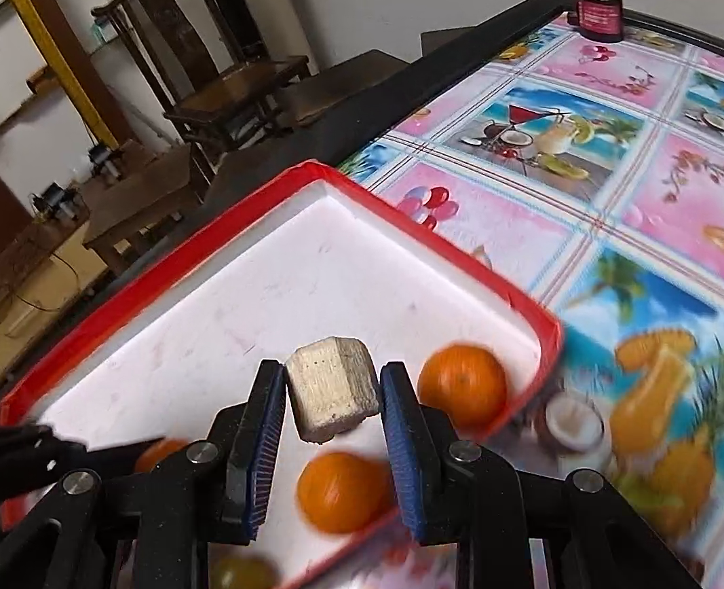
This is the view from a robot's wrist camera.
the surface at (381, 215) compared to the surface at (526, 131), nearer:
the surface at (381, 215)
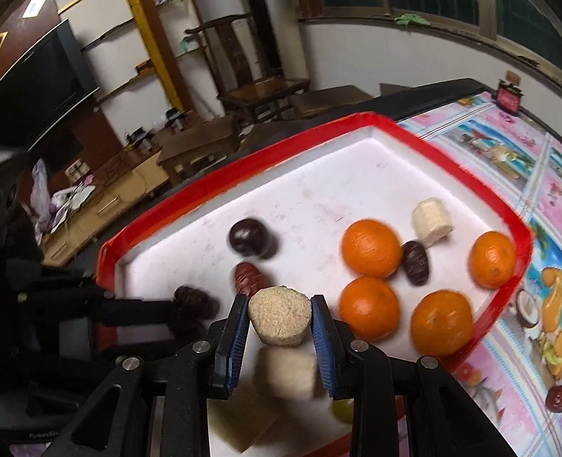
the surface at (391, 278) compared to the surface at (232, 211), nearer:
the surface at (391, 278)
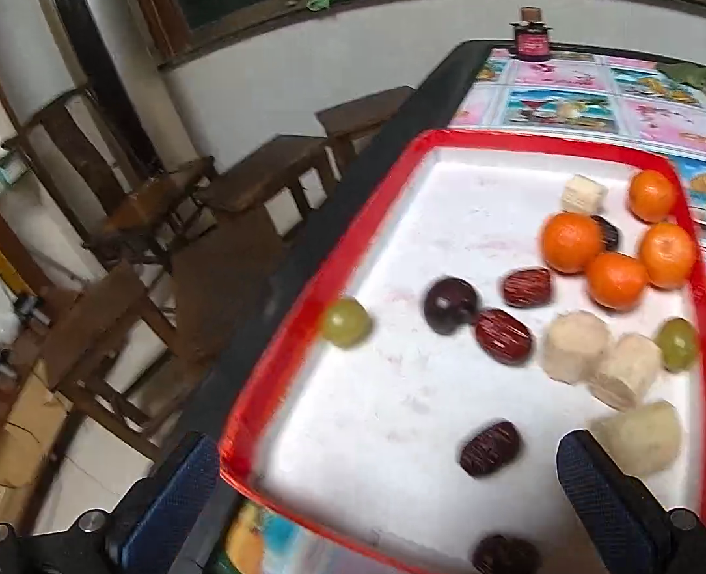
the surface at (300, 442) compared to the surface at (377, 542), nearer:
the surface at (377, 542)
